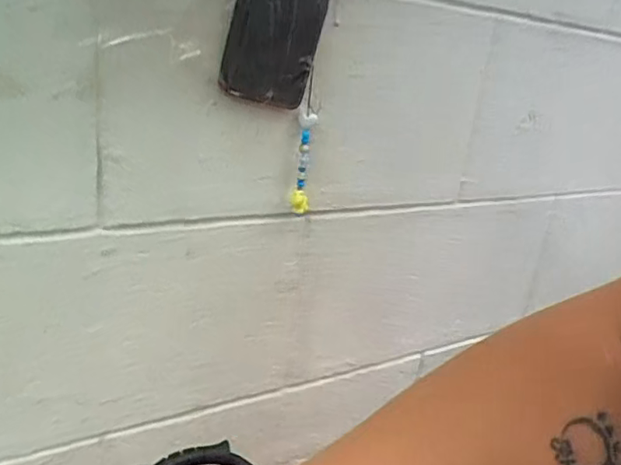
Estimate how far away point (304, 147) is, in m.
0.513
